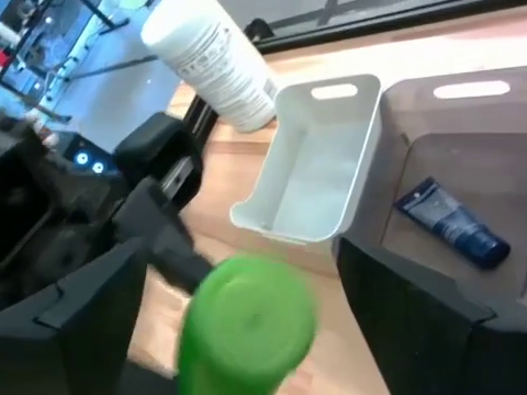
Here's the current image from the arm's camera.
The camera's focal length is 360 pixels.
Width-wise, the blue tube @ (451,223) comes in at 34 mm.
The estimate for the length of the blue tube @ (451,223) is 100 mm.
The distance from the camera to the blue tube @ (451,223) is 313 mm.
